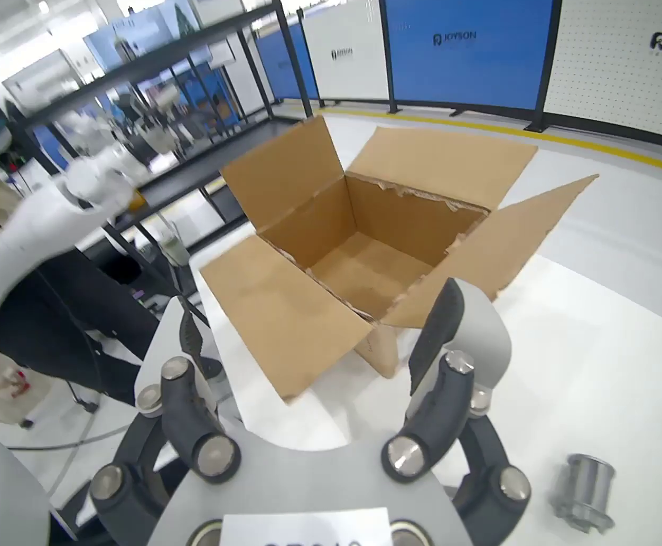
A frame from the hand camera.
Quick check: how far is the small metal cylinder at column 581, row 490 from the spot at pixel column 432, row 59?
About 2.871 metres, straight-line.
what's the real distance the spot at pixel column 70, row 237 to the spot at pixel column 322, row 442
Approximately 0.619 metres.
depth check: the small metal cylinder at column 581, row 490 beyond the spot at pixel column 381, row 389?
Nope
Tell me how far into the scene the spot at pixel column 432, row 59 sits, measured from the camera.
Its depth is about 2.128 metres.
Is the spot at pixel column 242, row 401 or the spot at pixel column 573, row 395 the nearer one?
The spot at pixel column 573, row 395, by the look of it.
